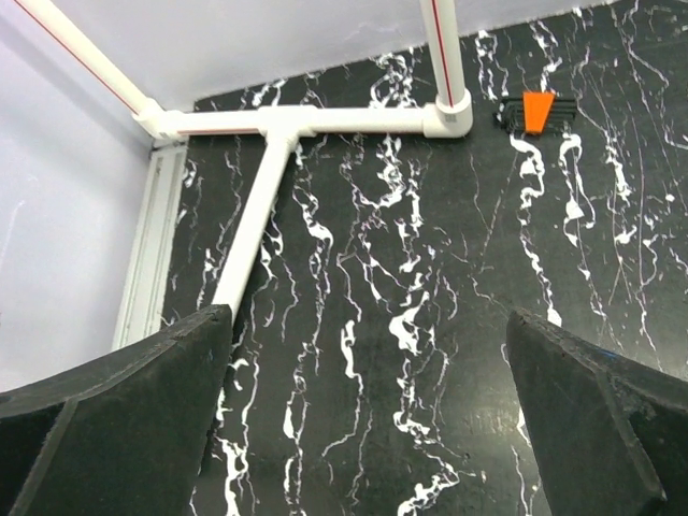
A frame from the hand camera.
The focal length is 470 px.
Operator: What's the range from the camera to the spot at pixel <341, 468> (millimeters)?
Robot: roughly 380 millimeters
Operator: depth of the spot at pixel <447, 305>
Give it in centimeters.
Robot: roughly 40.9 centimeters
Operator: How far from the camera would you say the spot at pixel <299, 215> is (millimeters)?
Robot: roughly 499 millimeters
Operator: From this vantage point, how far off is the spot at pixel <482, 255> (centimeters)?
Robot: roughly 41.8 centimeters
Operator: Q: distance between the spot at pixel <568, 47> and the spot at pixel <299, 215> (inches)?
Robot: roughly 13.4 inches
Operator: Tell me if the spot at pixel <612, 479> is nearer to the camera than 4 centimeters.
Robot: nope
